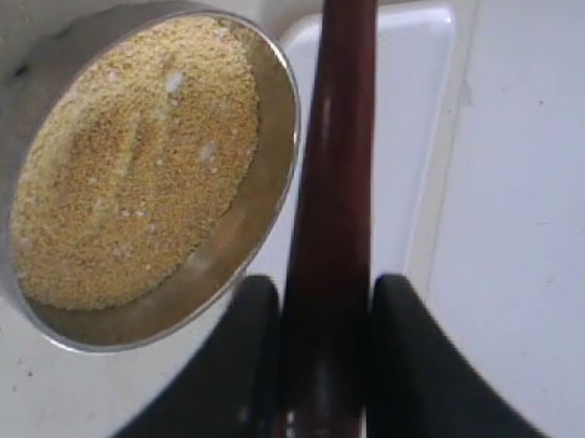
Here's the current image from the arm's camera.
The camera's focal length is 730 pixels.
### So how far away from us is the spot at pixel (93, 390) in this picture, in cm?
39.4cm.

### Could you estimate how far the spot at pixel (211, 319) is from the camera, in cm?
44.8cm.

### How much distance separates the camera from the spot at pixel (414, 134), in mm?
547mm.

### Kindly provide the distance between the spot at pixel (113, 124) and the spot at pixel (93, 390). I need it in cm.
16.8cm.

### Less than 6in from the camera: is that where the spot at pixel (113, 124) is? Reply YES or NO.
NO.

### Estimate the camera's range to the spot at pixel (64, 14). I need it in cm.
28.7cm.

